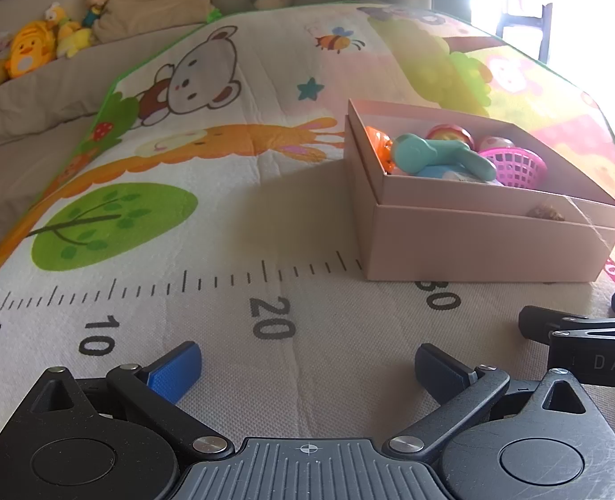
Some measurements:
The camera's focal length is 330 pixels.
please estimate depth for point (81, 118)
95.5 cm
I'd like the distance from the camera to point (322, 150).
37.4 cm
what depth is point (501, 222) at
16.9 cm
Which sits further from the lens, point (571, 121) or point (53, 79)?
Point (53, 79)
